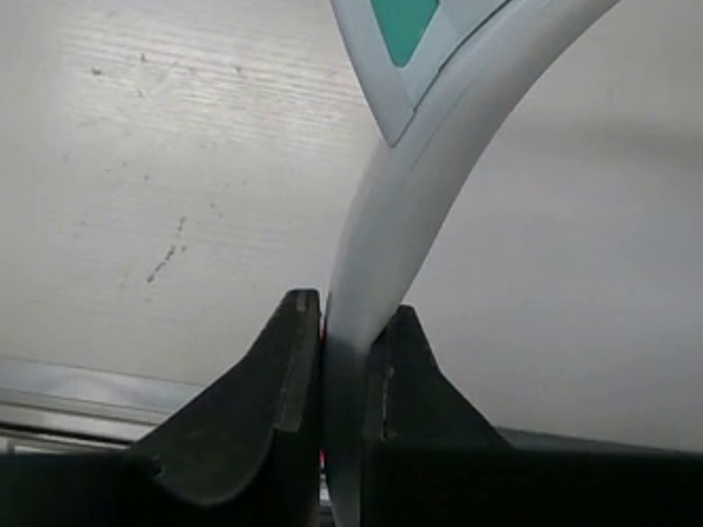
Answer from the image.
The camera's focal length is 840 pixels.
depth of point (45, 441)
About 18.6 in.
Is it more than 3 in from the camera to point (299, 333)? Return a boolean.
True
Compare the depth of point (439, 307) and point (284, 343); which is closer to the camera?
Closer: point (284, 343)
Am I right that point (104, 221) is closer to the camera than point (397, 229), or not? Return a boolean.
False
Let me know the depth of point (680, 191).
Somewhere near 17.3 in.
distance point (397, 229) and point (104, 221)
They're about 14.3 in apart.
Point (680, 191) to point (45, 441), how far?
Roughly 14.7 in in a straight line.
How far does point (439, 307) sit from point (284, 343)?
My estimate is 13.6 in.
